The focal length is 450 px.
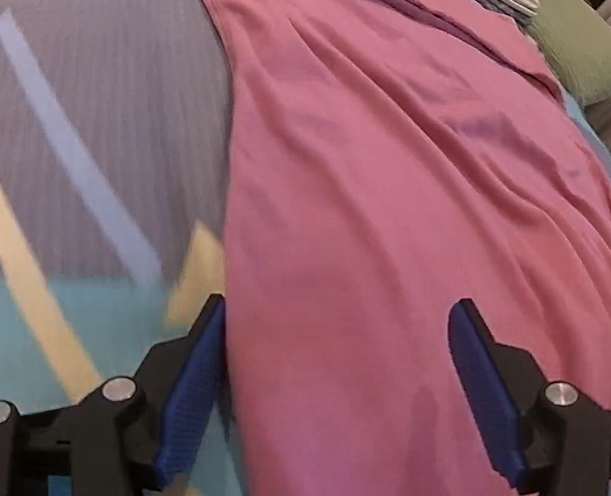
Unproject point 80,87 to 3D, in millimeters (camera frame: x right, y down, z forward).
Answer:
(-81, -54, 137)

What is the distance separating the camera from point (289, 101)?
0.170 meters

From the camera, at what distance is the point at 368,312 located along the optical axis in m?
0.136

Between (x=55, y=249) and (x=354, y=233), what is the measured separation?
0.309ft

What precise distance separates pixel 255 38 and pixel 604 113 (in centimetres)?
143.0

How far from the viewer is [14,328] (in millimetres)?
92

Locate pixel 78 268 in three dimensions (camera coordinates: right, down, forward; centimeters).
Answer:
(-6.0, 0.7, 10.8)

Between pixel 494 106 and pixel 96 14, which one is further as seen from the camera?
pixel 494 106

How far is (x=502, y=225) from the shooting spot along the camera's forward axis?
0.203m

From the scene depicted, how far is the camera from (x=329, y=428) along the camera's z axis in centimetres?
11.2

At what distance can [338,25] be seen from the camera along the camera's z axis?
0.224m

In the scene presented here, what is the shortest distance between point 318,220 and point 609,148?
1.499m

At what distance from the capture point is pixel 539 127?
11.93 inches

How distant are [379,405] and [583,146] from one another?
33.9 centimetres

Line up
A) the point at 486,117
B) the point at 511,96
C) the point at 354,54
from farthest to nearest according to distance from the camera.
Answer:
the point at 511,96 → the point at 486,117 → the point at 354,54

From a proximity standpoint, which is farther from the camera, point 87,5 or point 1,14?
point 87,5

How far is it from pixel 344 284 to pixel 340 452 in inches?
2.04

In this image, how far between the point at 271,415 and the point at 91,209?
0.074 m

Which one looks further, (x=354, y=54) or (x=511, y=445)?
(x=354, y=54)

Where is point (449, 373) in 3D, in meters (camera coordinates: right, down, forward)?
(0.046, 0.042, 0.136)

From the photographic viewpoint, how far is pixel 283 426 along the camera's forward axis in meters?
0.106

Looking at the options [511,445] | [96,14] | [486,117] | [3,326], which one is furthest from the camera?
[486,117]

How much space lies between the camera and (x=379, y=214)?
16.0 cm
